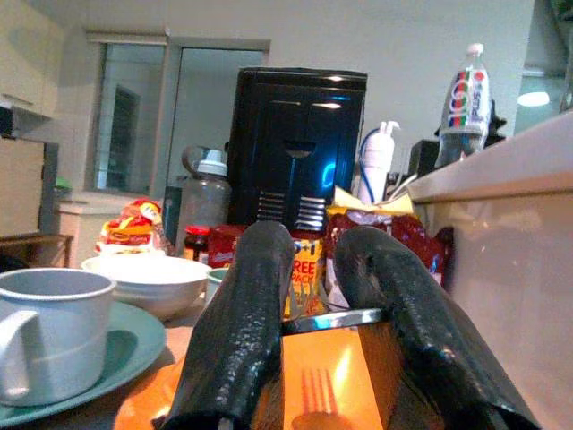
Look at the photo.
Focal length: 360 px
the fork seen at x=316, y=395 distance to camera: 27 centimeters
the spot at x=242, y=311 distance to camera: 6 centimeters
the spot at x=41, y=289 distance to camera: 29 centimeters
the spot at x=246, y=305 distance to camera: 6 centimeters
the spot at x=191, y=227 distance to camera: 62 centimeters
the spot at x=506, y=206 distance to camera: 33 centimeters
